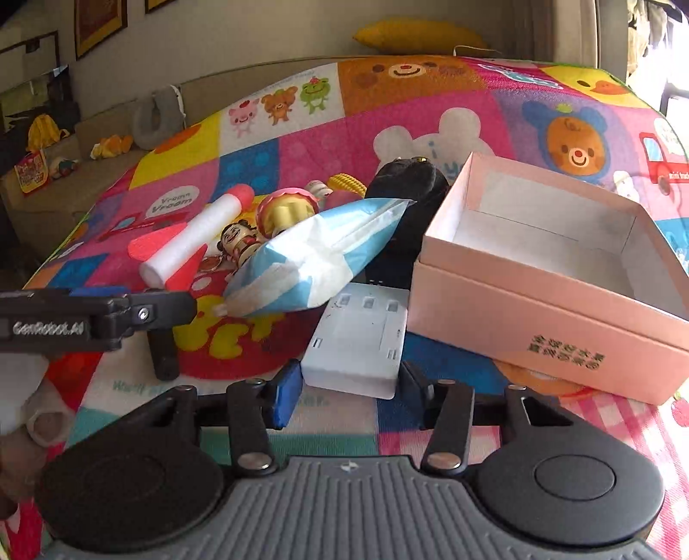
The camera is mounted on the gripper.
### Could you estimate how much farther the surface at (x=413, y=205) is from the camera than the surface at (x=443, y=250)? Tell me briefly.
About 5.1 cm.

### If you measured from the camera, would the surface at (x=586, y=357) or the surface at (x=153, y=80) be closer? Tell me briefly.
Pretty sure it's the surface at (x=586, y=357).

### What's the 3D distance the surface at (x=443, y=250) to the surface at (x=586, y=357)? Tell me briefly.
Best guess: 10.5 cm.

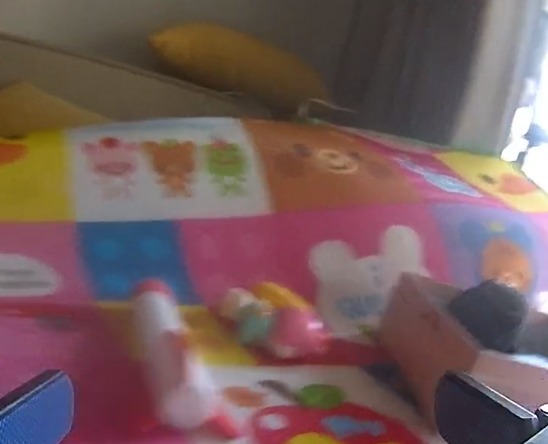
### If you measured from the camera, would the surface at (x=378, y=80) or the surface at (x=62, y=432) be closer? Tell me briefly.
Pretty sure it's the surface at (x=62, y=432).

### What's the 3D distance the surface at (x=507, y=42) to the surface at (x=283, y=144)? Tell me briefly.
Best guess: 51.7 cm.

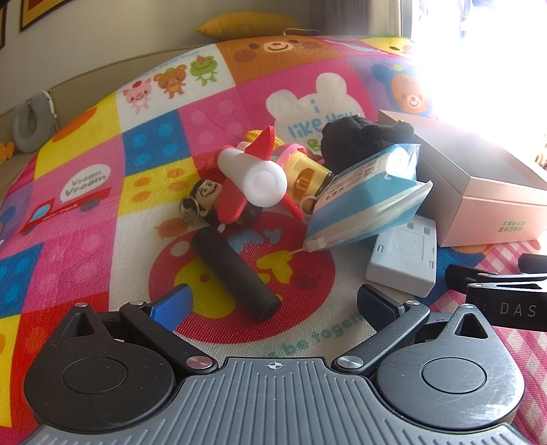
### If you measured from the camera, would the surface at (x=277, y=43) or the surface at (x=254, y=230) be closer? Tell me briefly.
Pretty sure it's the surface at (x=254, y=230).

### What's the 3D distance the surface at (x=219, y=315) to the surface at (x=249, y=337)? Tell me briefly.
Best guess: 2.3 cm.

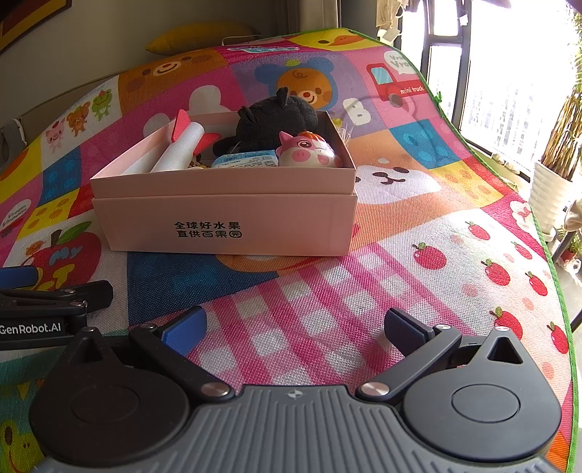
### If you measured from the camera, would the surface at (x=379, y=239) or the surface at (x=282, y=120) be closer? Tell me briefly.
Pretty sure it's the surface at (x=379, y=239).

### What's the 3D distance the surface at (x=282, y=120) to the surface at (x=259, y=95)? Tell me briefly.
Best guess: 14.8 cm.

